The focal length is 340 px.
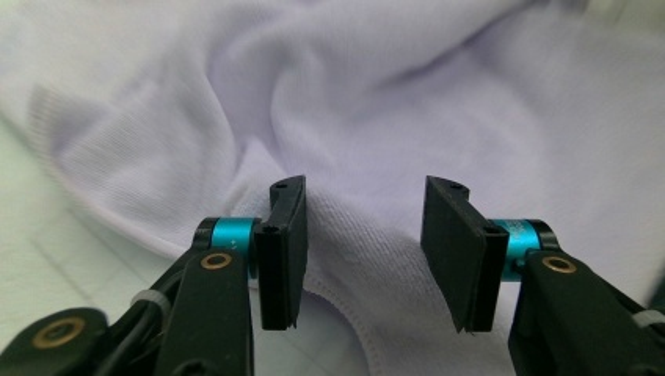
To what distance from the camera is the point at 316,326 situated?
140 millimetres

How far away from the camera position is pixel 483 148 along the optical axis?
188mm

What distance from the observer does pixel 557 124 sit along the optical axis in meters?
0.20

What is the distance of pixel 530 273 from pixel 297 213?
53mm

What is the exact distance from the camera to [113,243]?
0.16 m

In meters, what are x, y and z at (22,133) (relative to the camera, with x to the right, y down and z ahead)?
(-0.180, -0.032, 0.196)

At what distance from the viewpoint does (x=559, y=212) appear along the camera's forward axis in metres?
0.17

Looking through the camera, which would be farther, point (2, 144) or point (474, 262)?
point (2, 144)

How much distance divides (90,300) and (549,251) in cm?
17.3

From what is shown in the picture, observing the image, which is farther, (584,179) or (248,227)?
(584,179)

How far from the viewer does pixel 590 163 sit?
0.603 feet

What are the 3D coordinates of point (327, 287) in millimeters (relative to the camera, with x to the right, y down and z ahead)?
(-2, 37, 128)

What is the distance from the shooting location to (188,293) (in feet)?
0.20

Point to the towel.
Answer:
[353, 259]

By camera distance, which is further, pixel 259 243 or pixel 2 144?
pixel 2 144

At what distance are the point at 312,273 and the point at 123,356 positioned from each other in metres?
0.08

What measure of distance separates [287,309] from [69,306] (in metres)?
0.13

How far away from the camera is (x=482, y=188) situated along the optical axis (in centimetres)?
17.5
